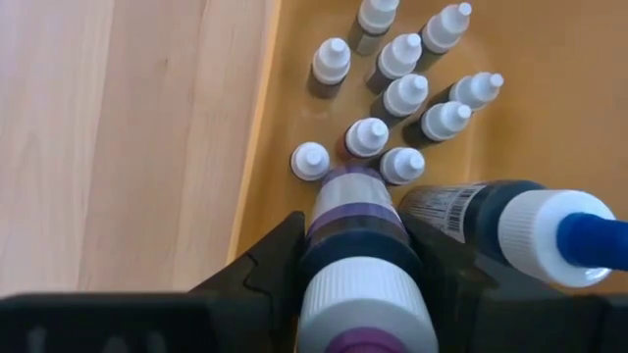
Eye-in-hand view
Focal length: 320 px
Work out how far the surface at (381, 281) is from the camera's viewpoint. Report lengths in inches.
~2.5 in
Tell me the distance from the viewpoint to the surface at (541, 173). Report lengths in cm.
~14.5 cm
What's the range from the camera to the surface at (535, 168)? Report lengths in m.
~0.148 m
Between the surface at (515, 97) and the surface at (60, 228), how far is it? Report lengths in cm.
~24.8 cm
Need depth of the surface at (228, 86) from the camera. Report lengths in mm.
~178 mm
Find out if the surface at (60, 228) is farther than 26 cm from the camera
No
